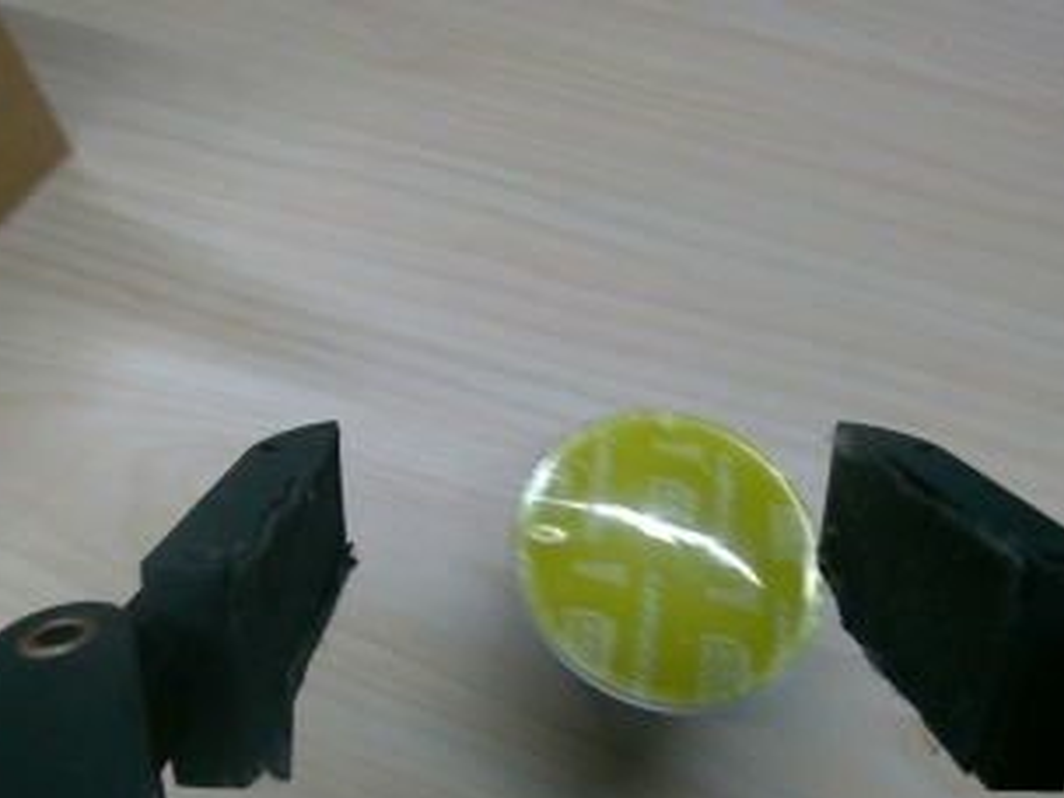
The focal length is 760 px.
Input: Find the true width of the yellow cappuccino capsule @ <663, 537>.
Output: Maybe 4.9 centimetres.
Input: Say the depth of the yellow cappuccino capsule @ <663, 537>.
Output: Estimated at 12.9 centimetres.
